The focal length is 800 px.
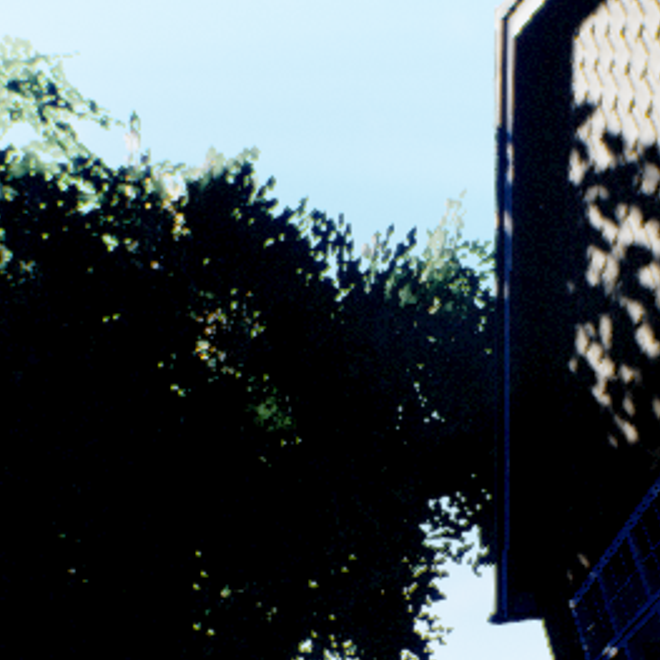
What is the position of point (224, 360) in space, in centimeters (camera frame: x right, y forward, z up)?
(-328, 2682, -119)

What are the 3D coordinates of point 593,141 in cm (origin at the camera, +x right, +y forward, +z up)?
(249, 766, 169)

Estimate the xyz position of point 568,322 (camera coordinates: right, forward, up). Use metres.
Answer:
(2.55, 8.39, 0.04)

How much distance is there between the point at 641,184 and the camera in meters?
6.75

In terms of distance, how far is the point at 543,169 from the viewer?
8969 mm

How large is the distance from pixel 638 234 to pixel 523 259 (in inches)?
94.3

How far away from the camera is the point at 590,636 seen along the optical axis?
825 cm

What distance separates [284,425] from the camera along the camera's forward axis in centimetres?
2837

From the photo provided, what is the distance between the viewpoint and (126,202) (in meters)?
27.4

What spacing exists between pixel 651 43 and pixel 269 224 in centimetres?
2119

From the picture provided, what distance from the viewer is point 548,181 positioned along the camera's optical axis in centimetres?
884

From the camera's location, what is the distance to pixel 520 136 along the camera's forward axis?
875 cm

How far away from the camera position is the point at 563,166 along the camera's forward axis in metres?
8.41

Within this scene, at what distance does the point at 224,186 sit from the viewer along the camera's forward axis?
90.0ft
